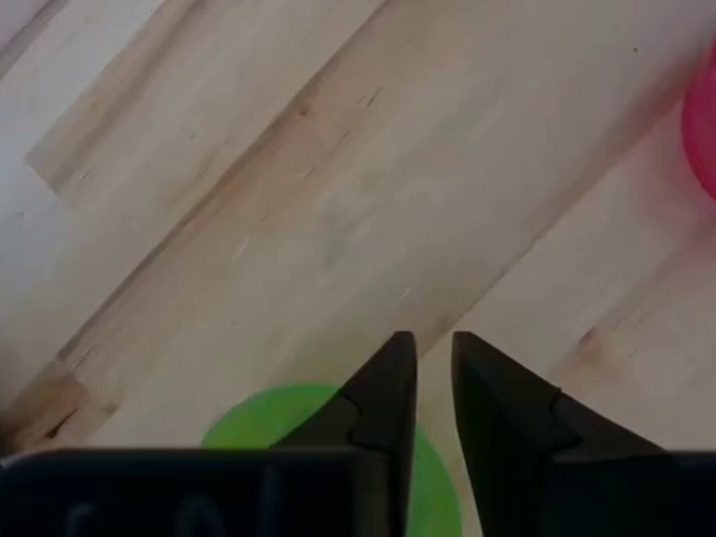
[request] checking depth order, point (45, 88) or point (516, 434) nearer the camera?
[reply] The closer one is point (516, 434).
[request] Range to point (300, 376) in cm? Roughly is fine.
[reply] Estimated at 25 centimeters.
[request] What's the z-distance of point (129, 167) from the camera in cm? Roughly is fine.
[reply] Maybe 27 centimeters.
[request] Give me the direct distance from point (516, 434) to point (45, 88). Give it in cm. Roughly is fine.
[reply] My estimate is 32 centimeters.
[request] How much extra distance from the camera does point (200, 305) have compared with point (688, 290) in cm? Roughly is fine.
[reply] 4 centimeters, approximately.
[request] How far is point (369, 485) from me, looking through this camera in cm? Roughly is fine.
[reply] 4 centimeters, roughly.
